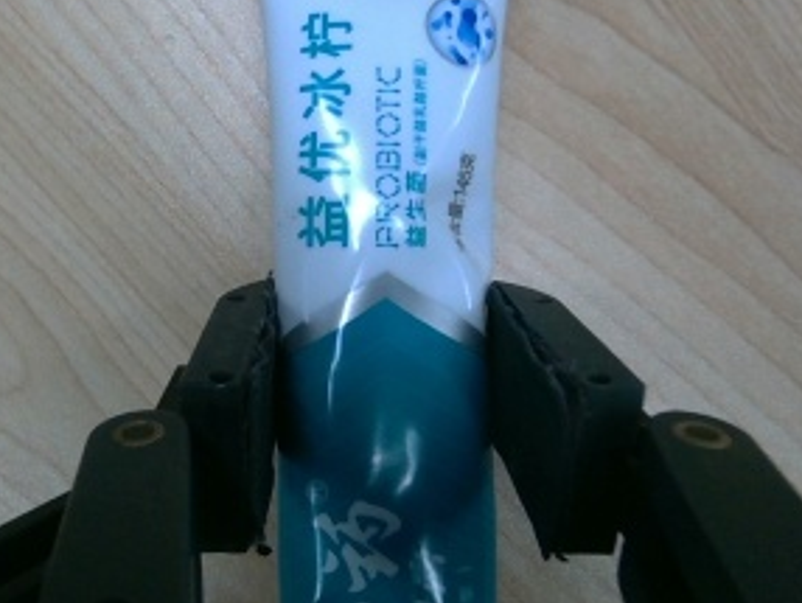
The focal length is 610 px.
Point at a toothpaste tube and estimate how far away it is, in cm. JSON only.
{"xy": [385, 21], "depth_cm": 8.1}
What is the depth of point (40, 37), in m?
0.111
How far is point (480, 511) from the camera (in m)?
0.082
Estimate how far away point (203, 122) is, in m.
0.111
